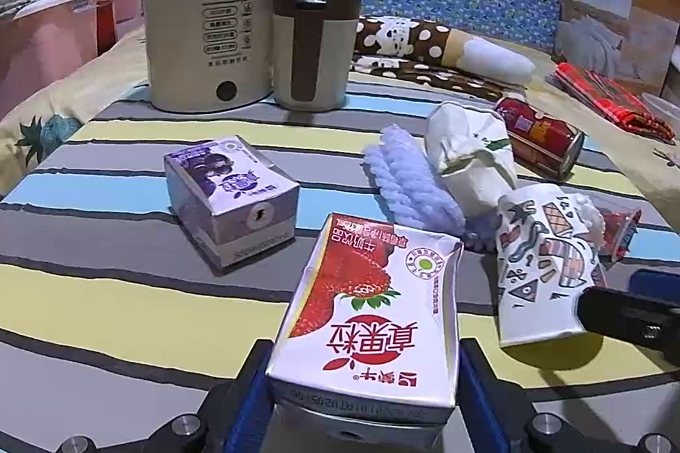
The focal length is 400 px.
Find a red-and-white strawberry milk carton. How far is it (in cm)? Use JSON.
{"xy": [373, 321], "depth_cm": 11.2}
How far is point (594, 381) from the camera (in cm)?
16.6
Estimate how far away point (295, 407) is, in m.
0.10
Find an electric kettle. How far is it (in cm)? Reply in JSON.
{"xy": [212, 31], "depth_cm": 29.9}
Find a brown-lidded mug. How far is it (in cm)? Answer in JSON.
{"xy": [315, 44], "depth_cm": 29.2}
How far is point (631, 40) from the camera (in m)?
0.96
